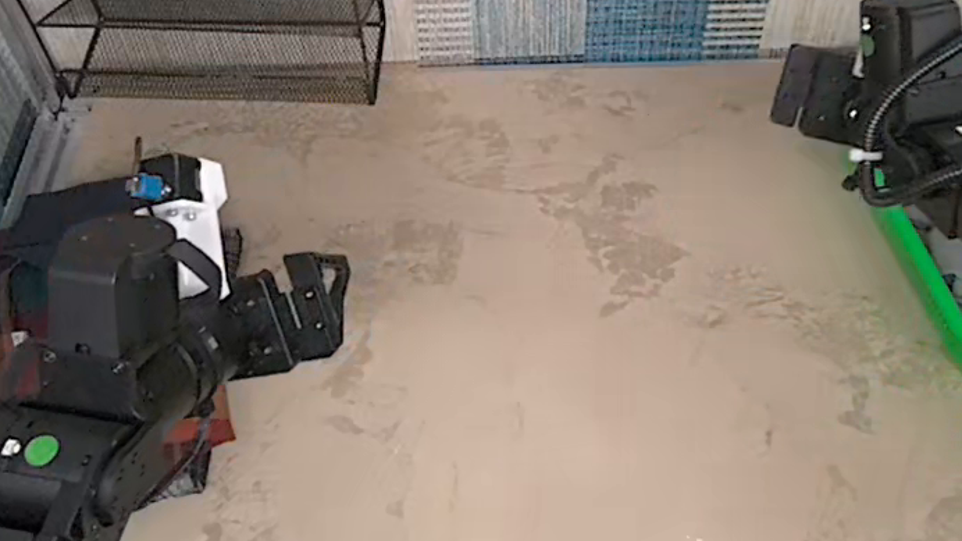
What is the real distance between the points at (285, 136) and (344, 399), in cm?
33.6
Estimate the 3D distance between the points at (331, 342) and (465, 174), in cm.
49.5
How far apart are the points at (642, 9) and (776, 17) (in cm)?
15.9
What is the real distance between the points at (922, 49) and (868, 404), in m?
0.409
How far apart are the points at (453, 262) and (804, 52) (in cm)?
41.8
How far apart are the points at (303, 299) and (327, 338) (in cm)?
2.9
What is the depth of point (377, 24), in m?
1.162
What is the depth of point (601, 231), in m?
1.094
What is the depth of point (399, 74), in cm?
124.4
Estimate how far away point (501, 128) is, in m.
1.185
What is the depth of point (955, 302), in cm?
91.9
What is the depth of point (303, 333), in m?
0.663
